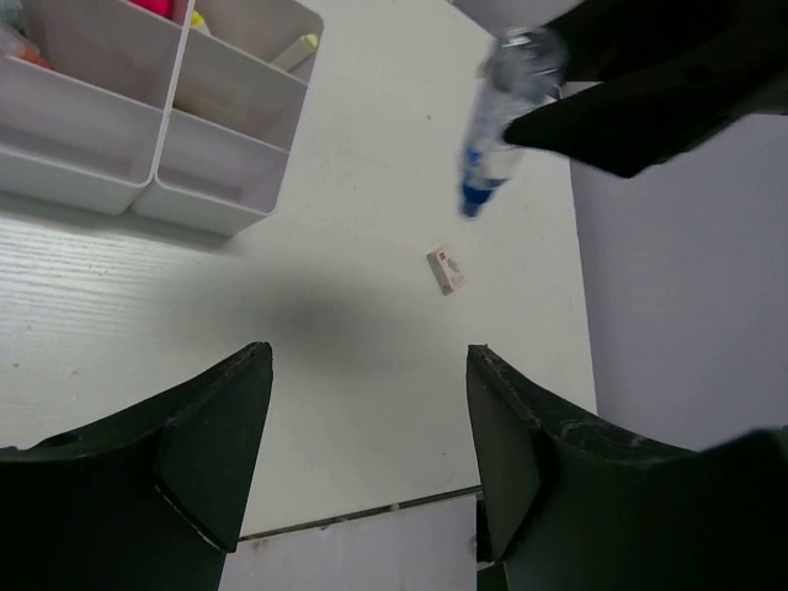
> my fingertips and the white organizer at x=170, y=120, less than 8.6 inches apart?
No
